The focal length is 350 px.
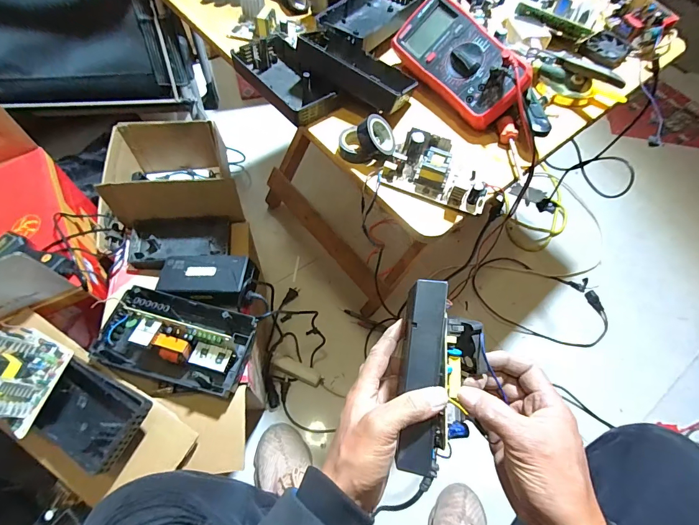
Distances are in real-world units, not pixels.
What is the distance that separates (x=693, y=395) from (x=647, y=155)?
0.762 meters

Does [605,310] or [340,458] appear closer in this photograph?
[340,458]

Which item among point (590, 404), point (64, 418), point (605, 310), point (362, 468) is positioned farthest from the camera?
point (605, 310)

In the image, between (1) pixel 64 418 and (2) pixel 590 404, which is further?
(2) pixel 590 404

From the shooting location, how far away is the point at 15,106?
2.916ft

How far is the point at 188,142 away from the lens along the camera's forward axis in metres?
1.044

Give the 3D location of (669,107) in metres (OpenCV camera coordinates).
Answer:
(1.225, -0.592, 1.357)

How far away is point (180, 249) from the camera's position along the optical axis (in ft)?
2.208

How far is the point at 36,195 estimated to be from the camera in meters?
0.702

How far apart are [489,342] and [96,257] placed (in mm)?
929

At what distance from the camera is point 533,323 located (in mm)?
933

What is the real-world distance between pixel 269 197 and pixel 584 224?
3.143ft

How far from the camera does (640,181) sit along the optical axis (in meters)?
1.145

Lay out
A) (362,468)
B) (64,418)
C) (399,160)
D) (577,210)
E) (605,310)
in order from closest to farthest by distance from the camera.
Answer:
(362,468) → (399,160) → (64,418) → (605,310) → (577,210)

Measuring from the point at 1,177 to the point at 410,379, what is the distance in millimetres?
896

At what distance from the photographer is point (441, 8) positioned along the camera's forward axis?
462 mm

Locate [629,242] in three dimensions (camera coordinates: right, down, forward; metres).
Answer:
(0.842, -0.059, 1.068)

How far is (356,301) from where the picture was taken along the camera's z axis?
920 millimetres

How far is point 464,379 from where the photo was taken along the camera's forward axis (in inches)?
13.41

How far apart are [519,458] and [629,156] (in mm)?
1278

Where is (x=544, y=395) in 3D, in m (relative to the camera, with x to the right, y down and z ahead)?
(0.171, 0.117, 0.311)

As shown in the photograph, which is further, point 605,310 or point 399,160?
point 605,310

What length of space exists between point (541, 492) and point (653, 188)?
1305mm
